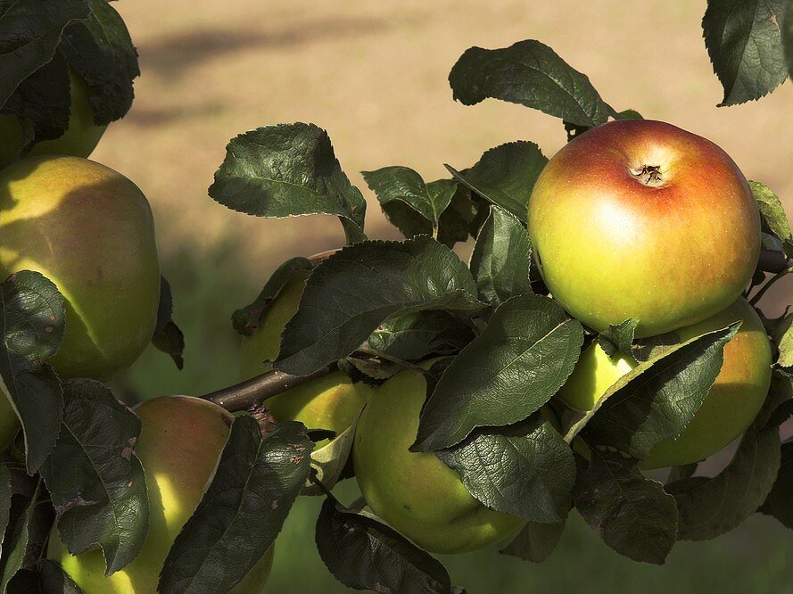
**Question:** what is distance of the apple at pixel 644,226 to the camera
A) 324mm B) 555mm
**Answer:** B

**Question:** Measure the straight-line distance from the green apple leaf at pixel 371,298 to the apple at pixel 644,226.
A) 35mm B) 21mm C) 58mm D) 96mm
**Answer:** D

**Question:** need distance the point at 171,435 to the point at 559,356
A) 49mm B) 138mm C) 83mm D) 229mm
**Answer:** B

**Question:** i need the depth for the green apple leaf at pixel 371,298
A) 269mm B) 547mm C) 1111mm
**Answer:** B

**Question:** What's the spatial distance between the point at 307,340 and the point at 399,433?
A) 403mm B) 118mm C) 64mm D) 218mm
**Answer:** C

